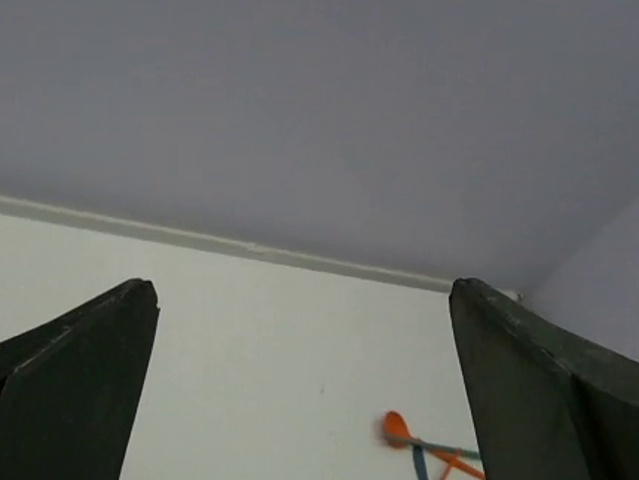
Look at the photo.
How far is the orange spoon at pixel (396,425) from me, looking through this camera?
about 677 mm
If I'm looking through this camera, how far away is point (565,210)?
about 921 mm
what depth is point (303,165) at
about 730 mm
